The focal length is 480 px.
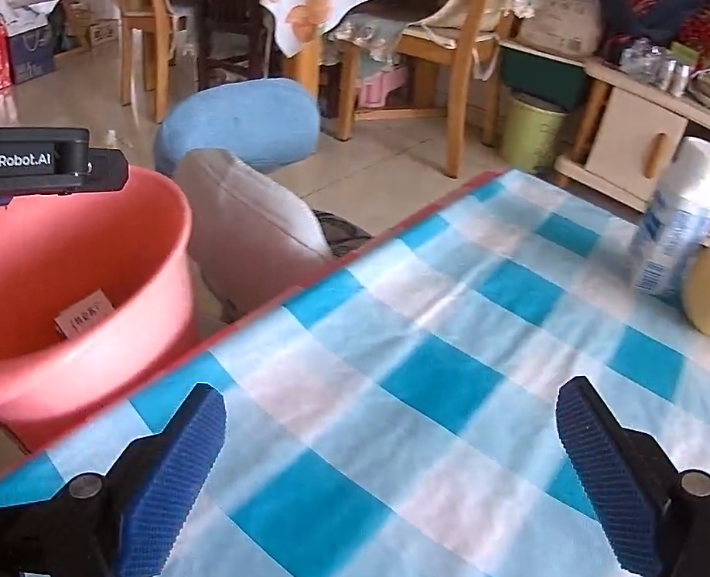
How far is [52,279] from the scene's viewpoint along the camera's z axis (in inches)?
14.06

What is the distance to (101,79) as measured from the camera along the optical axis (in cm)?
212.0

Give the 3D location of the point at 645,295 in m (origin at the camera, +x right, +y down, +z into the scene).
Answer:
(0.247, 0.009, 0.351)

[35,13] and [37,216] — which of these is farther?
[35,13]

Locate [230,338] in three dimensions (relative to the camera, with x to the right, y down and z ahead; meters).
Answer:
(-0.075, 0.030, 0.278)

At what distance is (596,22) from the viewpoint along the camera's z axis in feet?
3.84

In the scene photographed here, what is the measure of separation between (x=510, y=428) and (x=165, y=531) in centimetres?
21.3

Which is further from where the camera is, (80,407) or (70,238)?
(70,238)

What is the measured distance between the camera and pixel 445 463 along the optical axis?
23.2cm

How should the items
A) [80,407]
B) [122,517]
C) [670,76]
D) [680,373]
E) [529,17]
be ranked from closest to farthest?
[122,517]
[80,407]
[680,373]
[670,76]
[529,17]

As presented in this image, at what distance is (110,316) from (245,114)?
1.508 feet

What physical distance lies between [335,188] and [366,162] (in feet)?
0.65

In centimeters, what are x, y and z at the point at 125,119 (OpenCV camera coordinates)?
(-94.0, -66.4, 167.4)

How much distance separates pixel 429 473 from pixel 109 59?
3.07 m

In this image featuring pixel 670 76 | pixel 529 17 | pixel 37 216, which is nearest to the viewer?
pixel 37 216

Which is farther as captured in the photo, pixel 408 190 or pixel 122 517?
pixel 408 190

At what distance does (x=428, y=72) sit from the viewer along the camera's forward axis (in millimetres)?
1807

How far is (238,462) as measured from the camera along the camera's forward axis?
224 millimetres

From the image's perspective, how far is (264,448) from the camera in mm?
232

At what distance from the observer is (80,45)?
8.577ft

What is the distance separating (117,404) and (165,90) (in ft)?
5.51

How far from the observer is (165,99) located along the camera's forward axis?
5.251ft

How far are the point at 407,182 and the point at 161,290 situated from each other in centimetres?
123.1
